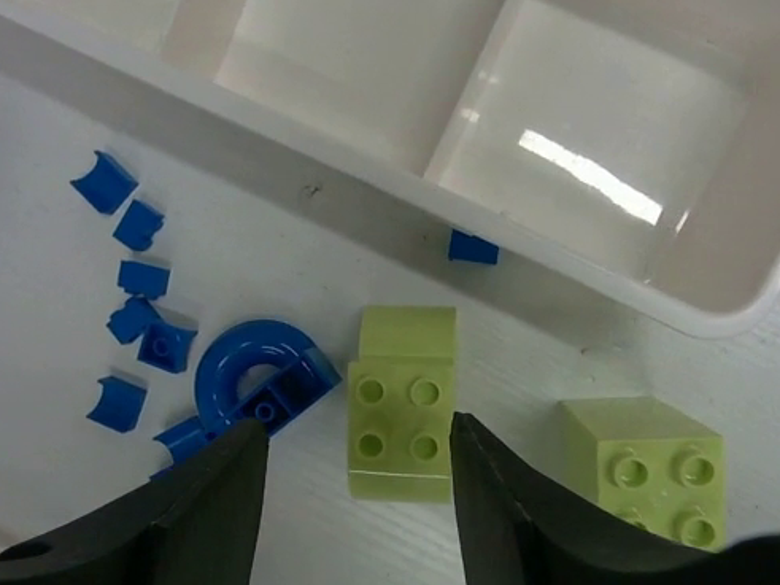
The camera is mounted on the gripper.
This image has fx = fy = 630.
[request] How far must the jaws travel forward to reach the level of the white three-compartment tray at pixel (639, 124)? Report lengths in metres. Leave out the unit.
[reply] 0.104
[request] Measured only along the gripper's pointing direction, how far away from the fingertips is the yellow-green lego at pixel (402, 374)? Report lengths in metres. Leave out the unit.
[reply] 0.031
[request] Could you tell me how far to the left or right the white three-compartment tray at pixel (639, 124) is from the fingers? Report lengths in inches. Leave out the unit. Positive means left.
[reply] -3.6
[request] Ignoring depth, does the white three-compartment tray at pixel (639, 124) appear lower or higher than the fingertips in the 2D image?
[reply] higher
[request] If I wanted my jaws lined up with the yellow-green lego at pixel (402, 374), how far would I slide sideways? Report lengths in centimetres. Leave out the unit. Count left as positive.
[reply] -1.2
